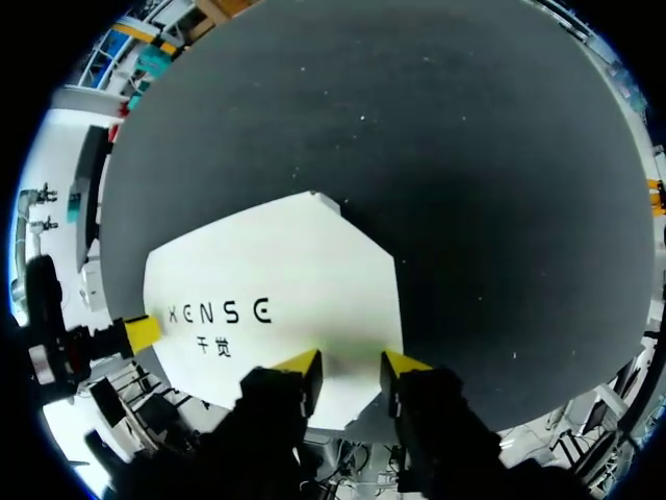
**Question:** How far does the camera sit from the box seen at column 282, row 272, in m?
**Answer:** about 0.113 metres

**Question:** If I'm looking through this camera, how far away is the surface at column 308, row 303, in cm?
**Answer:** about 11.1 centimetres

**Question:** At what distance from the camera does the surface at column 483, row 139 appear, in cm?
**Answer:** about 11.8 centimetres

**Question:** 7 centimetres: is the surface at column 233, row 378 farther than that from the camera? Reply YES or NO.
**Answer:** YES

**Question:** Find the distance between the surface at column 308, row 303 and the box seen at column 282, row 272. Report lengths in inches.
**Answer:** about 0.9 inches

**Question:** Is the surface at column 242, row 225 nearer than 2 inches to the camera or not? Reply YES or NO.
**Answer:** NO

